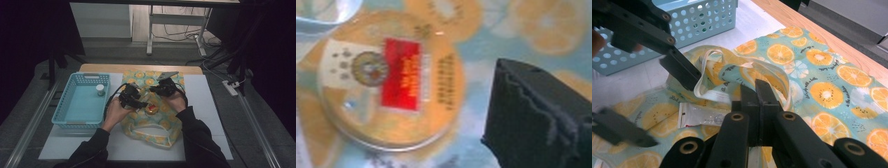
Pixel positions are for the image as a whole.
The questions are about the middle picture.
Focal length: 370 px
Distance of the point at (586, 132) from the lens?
Roughly 3.2 in
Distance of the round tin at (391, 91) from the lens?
Roughly 6.8 in
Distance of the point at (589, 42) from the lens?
Roughly 10.0 in
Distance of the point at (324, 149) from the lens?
Roughly 6.8 in
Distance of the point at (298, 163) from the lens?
Roughly 6.3 in
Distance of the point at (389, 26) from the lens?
Roughly 7.4 in
